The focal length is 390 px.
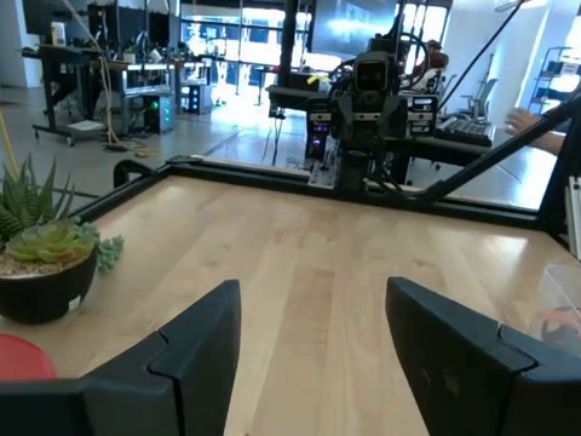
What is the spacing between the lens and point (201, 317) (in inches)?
3.12

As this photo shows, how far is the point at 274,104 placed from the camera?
1.375m

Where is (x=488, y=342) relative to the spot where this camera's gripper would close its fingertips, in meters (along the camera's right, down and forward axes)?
(0.028, 0.001, -0.041)

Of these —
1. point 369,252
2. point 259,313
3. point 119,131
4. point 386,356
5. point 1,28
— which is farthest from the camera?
point 1,28

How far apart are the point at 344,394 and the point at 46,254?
263 mm

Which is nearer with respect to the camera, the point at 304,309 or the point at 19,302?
the point at 19,302

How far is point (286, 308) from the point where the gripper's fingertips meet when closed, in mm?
302

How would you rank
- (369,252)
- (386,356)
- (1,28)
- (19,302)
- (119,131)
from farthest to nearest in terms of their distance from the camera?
(1,28) → (119,131) → (369,252) → (386,356) → (19,302)

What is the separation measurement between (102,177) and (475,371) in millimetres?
3444

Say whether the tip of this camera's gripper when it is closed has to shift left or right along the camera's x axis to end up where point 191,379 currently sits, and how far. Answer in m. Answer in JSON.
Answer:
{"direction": "left", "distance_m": 0.022}

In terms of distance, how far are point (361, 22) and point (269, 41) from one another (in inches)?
135.53

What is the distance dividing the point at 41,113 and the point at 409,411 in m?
5.711

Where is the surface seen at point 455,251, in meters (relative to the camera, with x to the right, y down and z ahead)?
(0.246, 0.050, 0.593)

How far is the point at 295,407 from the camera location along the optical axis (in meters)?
0.287

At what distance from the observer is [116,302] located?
37.5 cm

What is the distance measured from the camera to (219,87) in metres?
4.866

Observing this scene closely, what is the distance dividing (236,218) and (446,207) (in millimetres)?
391

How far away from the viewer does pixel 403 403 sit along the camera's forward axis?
30.4 cm

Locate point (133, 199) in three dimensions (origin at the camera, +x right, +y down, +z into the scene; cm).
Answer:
(-25.6, -3.1, 63.0)

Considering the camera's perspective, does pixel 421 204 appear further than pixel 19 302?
Yes

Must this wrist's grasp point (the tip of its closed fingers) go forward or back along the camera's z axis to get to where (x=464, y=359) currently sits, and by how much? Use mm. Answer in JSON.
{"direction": "back", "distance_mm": 39}

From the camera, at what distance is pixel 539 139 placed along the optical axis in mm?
772

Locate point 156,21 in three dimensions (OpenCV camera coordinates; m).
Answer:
(-1.528, -2.244, 4.412)

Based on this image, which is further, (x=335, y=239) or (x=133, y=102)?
(x=133, y=102)

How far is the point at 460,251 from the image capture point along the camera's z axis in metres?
0.594

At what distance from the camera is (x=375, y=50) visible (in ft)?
1.954

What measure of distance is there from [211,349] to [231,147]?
4204 mm
